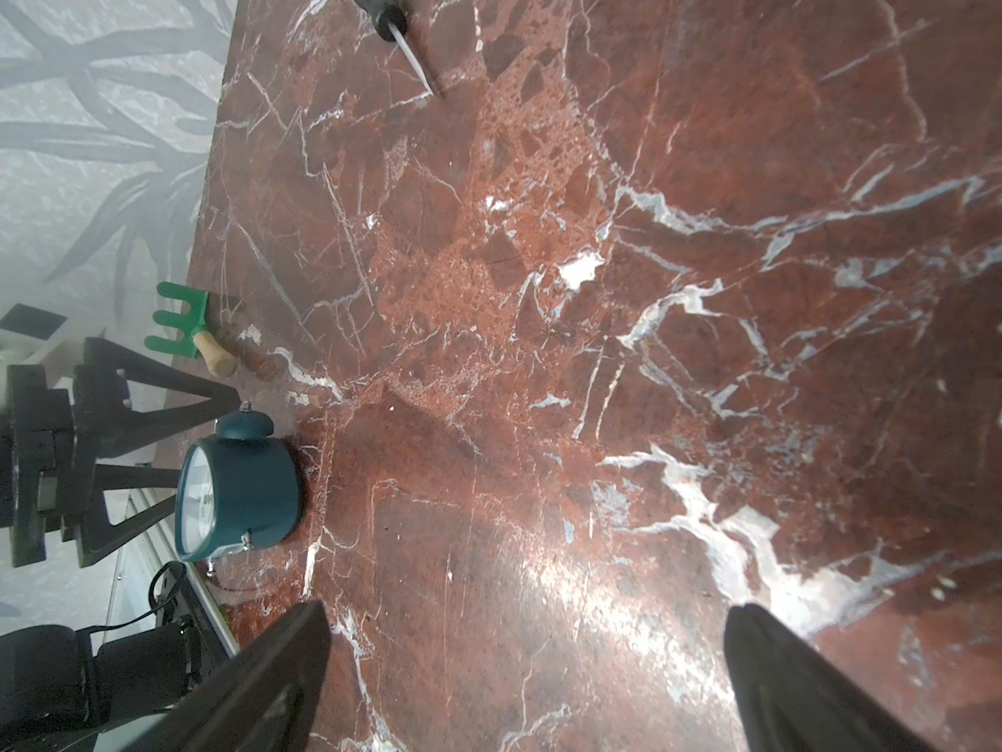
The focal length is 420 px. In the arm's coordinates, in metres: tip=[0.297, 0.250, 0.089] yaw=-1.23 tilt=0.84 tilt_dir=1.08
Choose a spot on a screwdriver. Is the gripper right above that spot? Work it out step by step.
Screwdriver: pixel (392, 29)
Spot straight below the gripper: (654, 545)
Offset right in the image ≈ -0.157 m
Offset up in the image ≈ 0.282 m
Image right, in the arm's axes = (cos(yaw), sin(yaw)) = (cos(-1.23), sin(-1.23)) = (0.334, -0.942)
Image up, in the arm's axes = (-sin(yaw), cos(yaw)) = (0.942, 0.334)
Move = offset right · image right + offset up · image up = -0.157 · (0.334, -0.942) + 0.282 · (0.942, 0.334) = (0.213, 0.242) m
Target = tip + move = (0.297, 0.250) + (0.213, 0.242) = (0.510, 0.492) m
Length of the move = √(0.213² + 0.242²) = 0.322 m
Lined up (within 0.02 m)? 0.322 ≥ 0.02, so no
